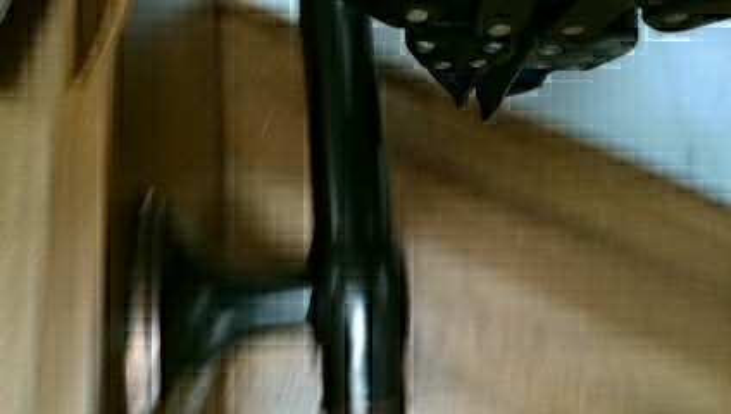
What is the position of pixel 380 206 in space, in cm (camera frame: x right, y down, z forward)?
(0.2, 0.1, 14.4)

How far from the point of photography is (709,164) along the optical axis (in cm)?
22.4

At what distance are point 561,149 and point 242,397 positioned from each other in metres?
0.158

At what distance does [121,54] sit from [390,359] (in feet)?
0.321

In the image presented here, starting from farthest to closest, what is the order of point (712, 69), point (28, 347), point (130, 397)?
1. point (712, 69)
2. point (28, 347)
3. point (130, 397)

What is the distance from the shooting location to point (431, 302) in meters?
0.204

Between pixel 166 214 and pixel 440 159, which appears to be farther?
pixel 440 159

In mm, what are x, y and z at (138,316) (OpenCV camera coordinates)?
(-50, 25, 115)

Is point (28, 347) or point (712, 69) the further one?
point (712, 69)

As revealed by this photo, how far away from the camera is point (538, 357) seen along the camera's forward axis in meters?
0.200

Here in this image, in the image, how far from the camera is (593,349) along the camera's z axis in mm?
201

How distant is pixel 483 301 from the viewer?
20.5 cm

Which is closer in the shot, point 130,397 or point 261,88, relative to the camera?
point 130,397

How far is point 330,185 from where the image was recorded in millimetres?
143

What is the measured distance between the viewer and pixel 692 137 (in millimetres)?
228

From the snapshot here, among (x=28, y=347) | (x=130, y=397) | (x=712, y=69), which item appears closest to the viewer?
(x=130, y=397)

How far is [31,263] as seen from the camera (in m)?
0.191

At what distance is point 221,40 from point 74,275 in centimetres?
14.8

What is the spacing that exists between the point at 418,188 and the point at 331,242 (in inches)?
3.30

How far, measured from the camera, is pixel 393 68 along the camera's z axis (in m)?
0.226

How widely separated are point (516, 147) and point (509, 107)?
1.8cm

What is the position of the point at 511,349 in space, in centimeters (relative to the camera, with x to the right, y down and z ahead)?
(5.2, 5.6, 20.1)

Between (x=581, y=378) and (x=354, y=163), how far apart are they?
0.125 meters
